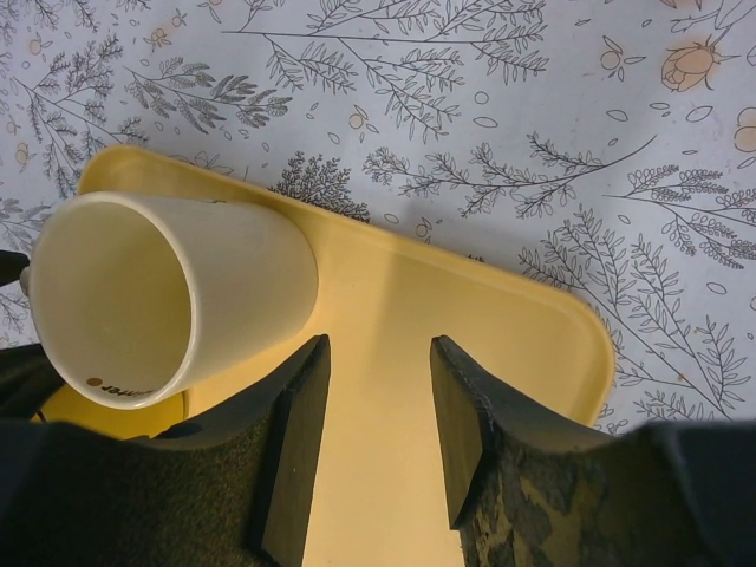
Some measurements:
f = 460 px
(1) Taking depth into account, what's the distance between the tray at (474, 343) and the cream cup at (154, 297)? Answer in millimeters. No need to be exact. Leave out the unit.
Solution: 154
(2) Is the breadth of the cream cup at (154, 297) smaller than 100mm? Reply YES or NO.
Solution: YES
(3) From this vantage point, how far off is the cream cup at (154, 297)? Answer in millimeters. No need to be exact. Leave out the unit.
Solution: 218
